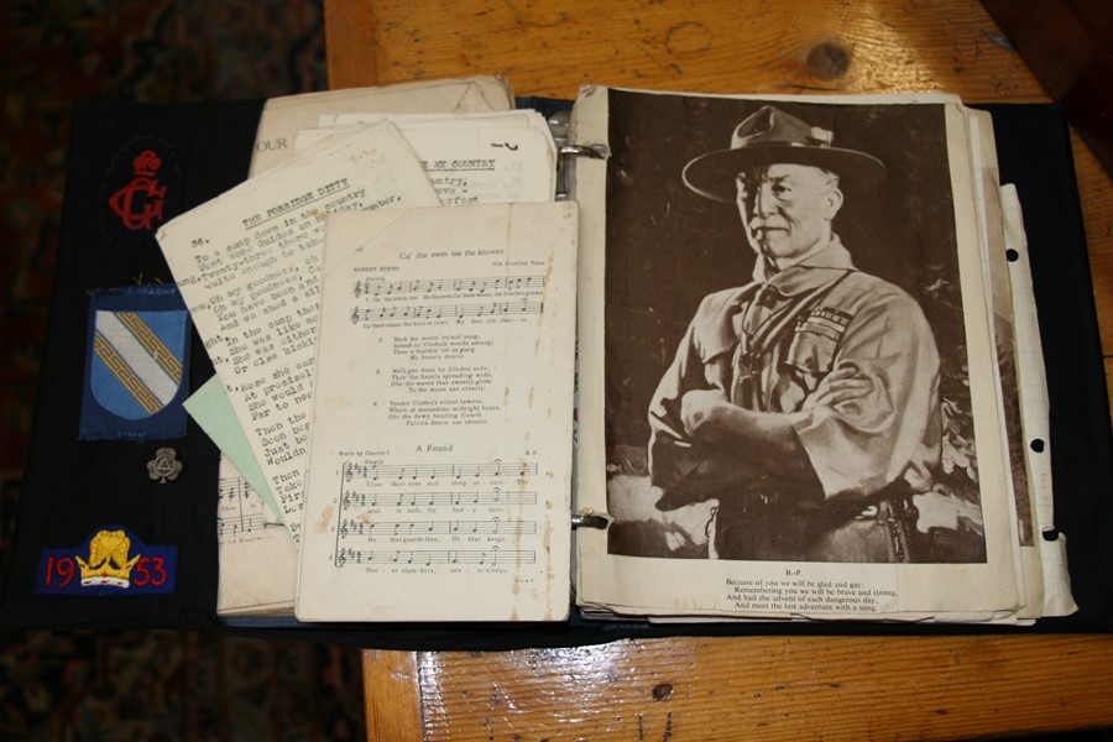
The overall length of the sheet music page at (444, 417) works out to 6.3 inches.
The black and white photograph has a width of 5.8 inches.
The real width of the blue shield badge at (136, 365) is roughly 1.7 inches.
